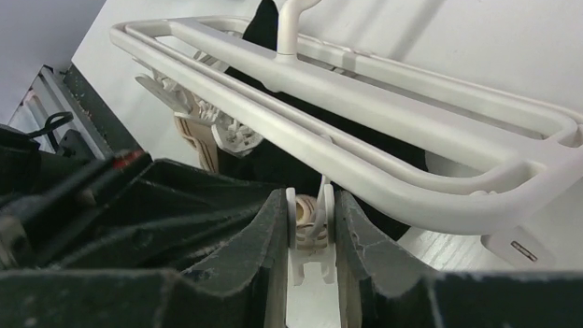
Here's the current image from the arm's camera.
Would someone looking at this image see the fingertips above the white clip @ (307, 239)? Yes.
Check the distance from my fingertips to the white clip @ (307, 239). Close to 16 millimetres.
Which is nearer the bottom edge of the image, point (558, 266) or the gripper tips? Point (558, 266) is nearer the bottom of the image than the gripper tips.
